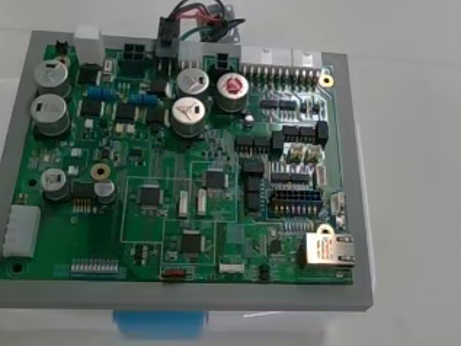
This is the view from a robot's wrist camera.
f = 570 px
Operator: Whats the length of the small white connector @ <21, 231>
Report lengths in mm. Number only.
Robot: 25
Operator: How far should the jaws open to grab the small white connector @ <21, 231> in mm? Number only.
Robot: 15
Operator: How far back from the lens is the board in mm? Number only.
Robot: 299
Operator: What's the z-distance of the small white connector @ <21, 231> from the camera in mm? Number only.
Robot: 274
